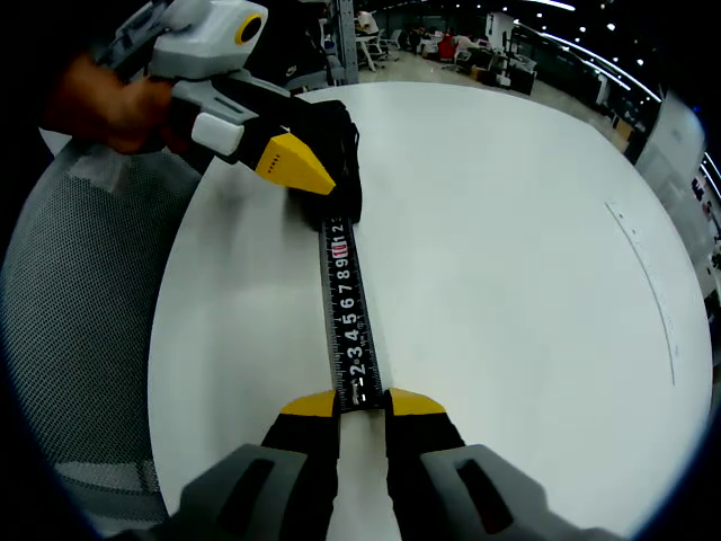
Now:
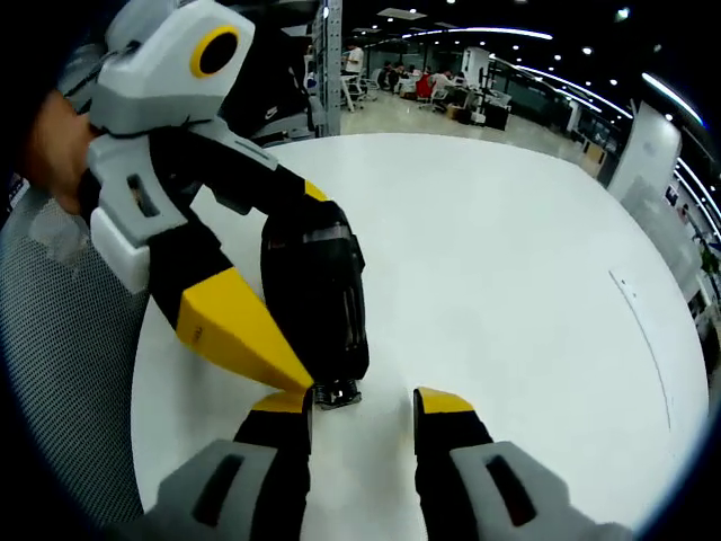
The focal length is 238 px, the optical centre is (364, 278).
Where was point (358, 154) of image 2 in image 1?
[370, 97]
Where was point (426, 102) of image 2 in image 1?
[449, 62]
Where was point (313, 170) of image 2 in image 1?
hidden
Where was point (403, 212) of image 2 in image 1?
[403, 132]
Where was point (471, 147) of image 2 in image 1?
[477, 94]
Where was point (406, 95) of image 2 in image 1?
[428, 55]
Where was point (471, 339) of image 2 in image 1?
[449, 210]
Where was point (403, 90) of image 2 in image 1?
[426, 51]
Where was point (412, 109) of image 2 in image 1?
[436, 70]
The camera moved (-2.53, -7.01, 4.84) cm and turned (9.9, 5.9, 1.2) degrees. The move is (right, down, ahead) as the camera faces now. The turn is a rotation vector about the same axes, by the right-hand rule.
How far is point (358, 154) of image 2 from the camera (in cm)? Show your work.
Match in image 1: (370, 97)
Lens distortion: too large to triangulate
Estimated depth ≈ 35.4 cm
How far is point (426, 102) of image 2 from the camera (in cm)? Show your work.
Match in image 1: (449, 62)
Lens distortion: too large to triangulate
Estimated depth ≈ 368.9 cm
